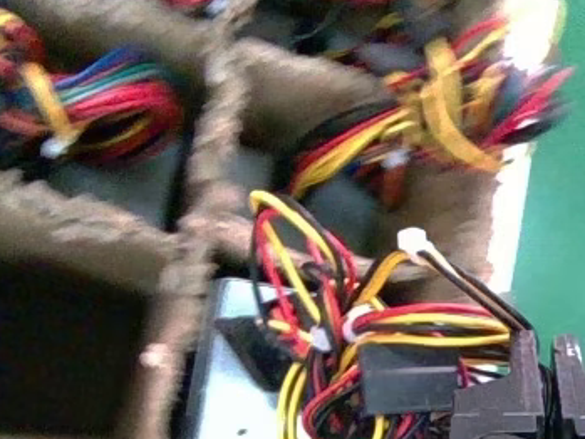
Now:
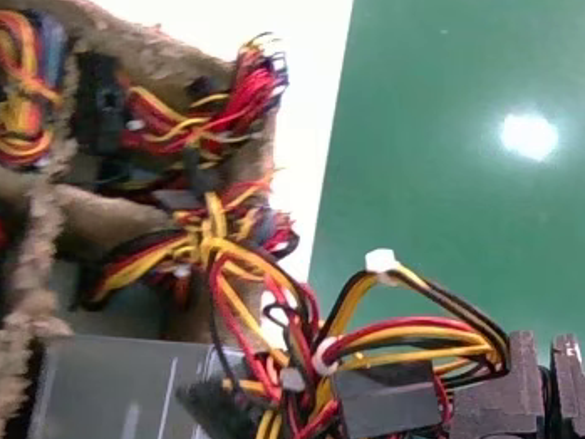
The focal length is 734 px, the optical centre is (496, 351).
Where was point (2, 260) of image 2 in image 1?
[186, 144]
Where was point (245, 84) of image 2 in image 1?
out of view
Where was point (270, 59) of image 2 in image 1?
out of view
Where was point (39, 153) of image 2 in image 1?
out of view
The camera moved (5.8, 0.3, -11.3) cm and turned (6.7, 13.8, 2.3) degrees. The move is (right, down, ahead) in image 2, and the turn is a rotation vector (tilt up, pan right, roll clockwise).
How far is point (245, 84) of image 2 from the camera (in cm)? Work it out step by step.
Match in image 1: out of view, so can't triangulate
Depth ≈ 39.1 cm
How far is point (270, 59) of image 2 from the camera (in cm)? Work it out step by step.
Match in image 1: out of view, so can't triangulate
Depth ≈ 39.2 cm
